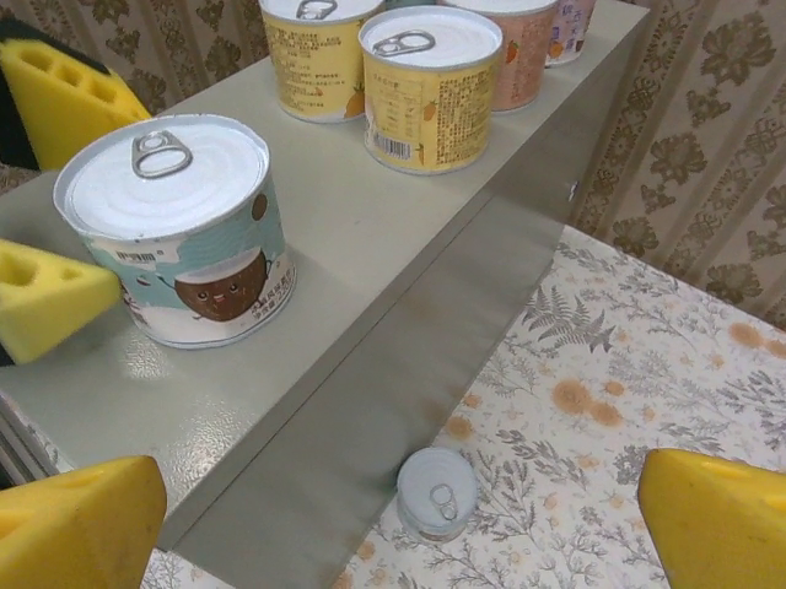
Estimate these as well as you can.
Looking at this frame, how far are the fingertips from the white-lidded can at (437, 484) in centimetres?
38.2
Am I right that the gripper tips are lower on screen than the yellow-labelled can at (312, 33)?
yes
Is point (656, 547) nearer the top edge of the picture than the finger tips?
no
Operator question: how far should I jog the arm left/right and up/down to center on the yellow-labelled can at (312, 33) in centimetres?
4.6 to the left; 9.1 up
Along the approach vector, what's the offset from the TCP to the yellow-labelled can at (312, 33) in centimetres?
23.2
